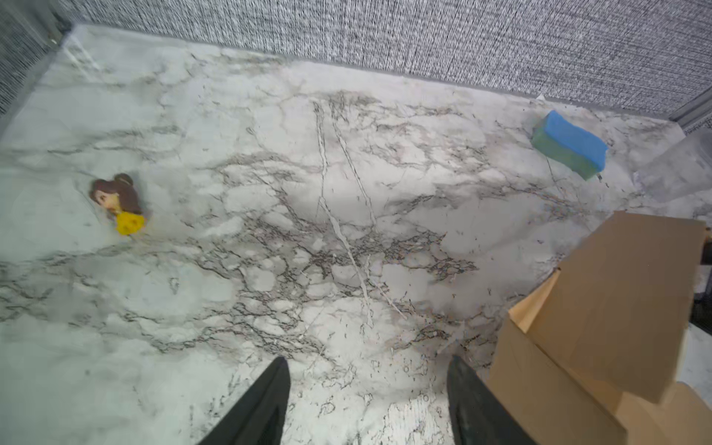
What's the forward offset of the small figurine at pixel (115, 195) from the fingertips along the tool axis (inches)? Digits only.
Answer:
6.8
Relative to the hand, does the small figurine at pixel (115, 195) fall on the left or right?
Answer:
left
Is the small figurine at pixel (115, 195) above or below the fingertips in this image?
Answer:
above
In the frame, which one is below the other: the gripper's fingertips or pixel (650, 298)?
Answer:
the gripper's fingertips
